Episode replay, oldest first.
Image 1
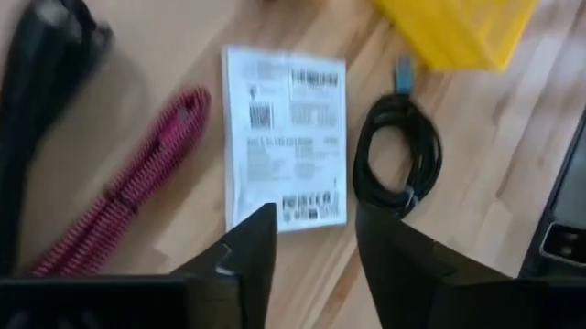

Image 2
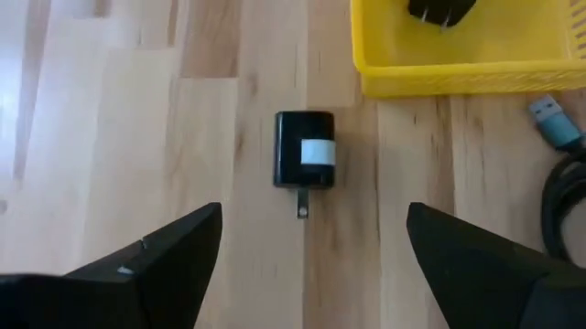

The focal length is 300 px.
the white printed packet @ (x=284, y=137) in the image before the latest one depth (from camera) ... 20.3cm
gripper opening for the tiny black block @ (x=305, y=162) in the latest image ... 3.1cm
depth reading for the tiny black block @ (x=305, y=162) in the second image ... 15.1cm
